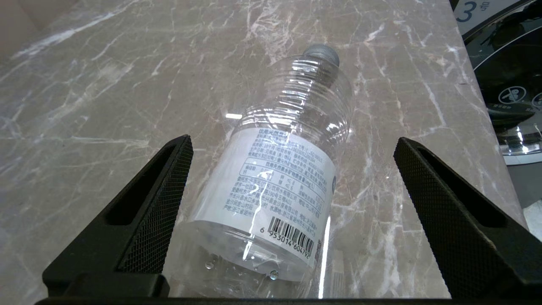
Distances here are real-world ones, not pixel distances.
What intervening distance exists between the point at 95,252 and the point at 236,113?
0.604 ft

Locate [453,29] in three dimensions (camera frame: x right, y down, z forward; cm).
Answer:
(20.4, -14.1, 30.5)

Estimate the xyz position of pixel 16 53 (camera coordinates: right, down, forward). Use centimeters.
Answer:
(-29.5, -11.8, 31.4)

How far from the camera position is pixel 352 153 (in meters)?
0.206

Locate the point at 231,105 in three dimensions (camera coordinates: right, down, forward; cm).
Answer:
(-3.6, -4.5, 24.5)

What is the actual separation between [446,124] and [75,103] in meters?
0.328

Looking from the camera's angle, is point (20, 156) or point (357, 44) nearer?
point (20, 156)

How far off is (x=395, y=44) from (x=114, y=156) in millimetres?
293

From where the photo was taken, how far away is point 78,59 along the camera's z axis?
300 millimetres

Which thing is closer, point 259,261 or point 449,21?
point 259,261

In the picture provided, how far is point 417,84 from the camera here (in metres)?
0.252

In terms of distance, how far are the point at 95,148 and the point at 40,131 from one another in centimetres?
6.1

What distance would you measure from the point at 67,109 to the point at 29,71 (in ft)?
0.311

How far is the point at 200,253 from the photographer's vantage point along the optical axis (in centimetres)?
16.5

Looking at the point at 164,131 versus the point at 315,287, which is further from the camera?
the point at 164,131

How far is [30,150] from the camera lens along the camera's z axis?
0.222 m

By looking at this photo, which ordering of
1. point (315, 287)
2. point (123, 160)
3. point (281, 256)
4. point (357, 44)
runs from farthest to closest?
point (357, 44), point (123, 160), point (315, 287), point (281, 256)

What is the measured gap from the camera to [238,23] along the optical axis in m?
0.333

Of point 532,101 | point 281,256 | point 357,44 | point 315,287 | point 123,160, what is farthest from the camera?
point 532,101

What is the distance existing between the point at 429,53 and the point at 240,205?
10.75 inches

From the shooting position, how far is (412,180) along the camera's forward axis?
10.3cm

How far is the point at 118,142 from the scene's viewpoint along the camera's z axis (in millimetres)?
223

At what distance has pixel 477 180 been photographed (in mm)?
189
